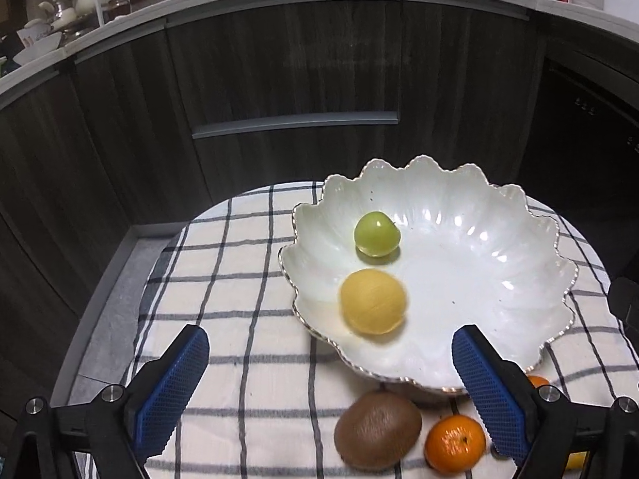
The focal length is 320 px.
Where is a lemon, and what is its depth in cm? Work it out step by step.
Pixel: (372, 298)
Edge pixels: (340, 301), (406, 301)
Apparent size = 406 - 340 = 66 px
Physical size ≈ 5.7 cm
Depth = focal length × physical size / apparent size = 320 × 5.7 / 66 = 27.6 cm
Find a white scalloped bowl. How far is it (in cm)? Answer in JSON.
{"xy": [478, 260], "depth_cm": 33.5}
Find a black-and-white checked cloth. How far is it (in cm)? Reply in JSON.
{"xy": [252, 477], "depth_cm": 19.2}
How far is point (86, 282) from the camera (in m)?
0.798
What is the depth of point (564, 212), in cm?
64.3
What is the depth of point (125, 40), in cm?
59.5
